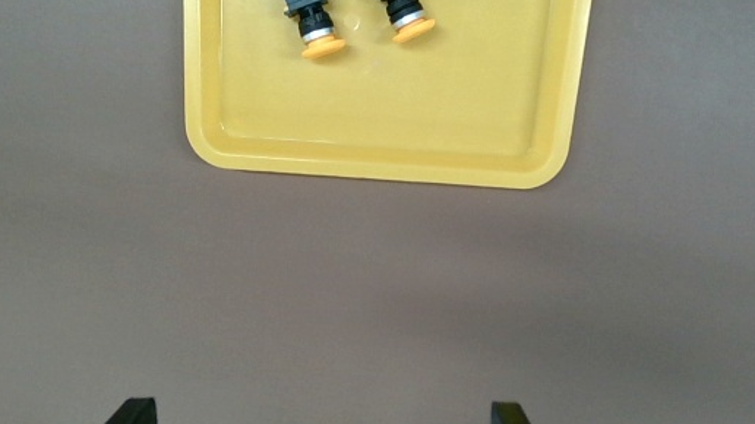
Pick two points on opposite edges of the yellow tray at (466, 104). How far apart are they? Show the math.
Real size ≈ 33.9 cm
Edges: (185, 21), (587, 21)
Apparent size = 587 − 185 = 402 px
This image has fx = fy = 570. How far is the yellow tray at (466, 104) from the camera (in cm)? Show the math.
Depth = focal length × real size ÷ apparent size = 570 × 33.9 ÷ 402 = 48.1 cm
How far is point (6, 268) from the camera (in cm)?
55.9
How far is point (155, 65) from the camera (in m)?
0.508
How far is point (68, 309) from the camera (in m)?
0.568
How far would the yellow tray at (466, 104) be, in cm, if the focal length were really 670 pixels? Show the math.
Depth = focal length × real size ÷ apparent size = 670 × 33.9 ÷ 402 = 56.5 cm
